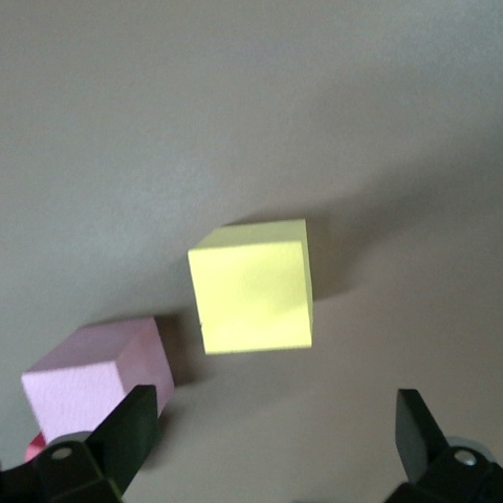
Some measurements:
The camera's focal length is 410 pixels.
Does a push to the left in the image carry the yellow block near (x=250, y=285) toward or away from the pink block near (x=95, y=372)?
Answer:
toward
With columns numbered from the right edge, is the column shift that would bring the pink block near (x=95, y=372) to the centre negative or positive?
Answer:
negative
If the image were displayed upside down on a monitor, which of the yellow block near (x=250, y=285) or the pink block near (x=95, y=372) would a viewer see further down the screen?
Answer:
the yellow block
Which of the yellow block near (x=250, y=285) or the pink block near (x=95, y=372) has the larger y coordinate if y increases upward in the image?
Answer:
the yellow block
